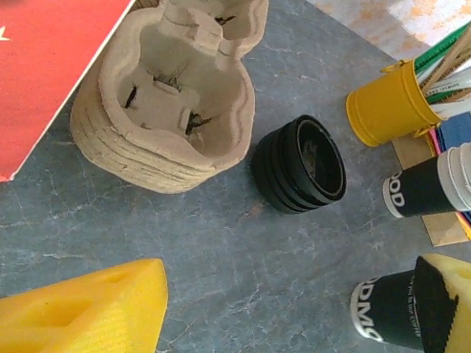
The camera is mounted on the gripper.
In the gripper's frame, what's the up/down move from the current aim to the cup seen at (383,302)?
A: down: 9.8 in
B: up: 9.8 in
A: down: 9.8 in
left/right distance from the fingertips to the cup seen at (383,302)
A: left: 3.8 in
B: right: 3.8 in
B: right: 3.8 in
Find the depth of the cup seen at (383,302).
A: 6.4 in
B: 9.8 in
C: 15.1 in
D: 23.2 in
C: 15.1 in
